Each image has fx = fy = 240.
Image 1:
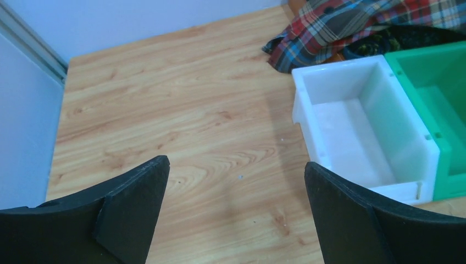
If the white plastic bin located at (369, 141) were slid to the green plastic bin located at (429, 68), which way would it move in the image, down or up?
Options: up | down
up

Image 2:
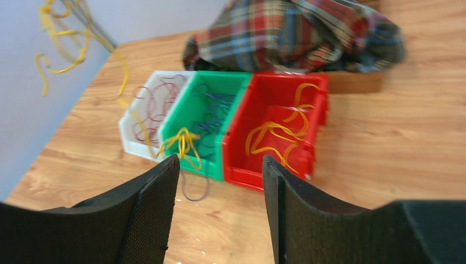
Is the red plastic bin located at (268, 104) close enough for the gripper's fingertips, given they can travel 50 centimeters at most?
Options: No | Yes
Yes

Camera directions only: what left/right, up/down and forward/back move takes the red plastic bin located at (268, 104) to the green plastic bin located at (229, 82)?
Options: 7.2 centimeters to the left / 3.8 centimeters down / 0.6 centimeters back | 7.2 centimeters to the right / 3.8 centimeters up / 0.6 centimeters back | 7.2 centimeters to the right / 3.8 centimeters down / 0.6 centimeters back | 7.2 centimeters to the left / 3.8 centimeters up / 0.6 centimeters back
7.2 centimeters to the left / 3.8 centimeters up / 0.6 centimeters back

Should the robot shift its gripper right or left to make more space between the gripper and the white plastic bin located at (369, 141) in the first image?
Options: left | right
left

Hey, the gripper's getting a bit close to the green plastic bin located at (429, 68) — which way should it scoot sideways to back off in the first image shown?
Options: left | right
left

